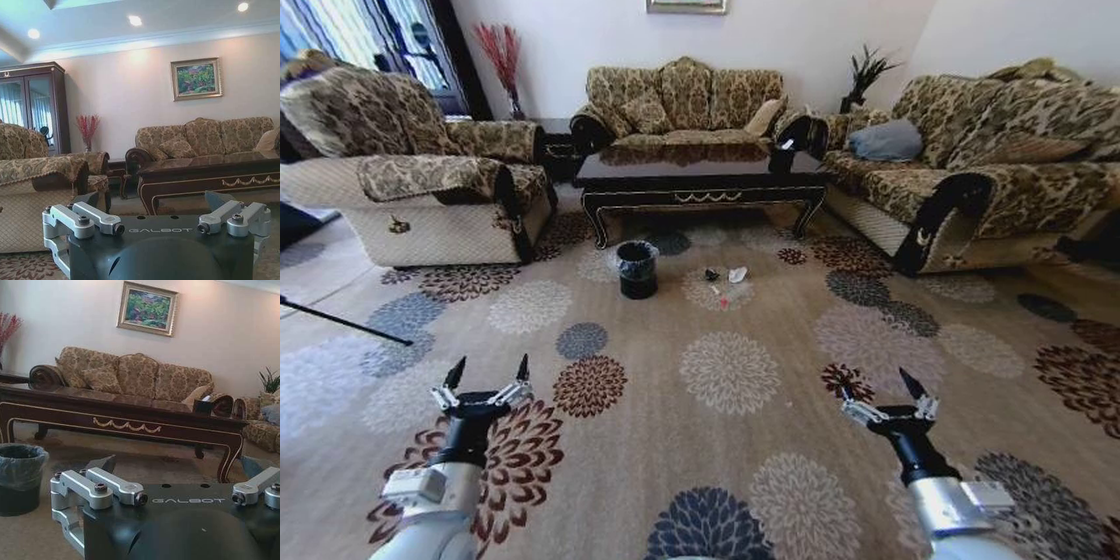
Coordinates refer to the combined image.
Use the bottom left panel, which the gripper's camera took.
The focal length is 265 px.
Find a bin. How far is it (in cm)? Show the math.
Position in the image: (12, 476)
Edges: (12, 443), (12, 516)
Span in pixels = 516 - 443 = 73 px
Physical span ≈ 34.3 cm
Depth = focal length * physical span / span in pixels = 265 * 34.3 / 73 = 124.5 cm
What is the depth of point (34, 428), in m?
2.620
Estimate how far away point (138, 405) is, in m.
1.765
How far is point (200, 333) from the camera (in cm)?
391.2
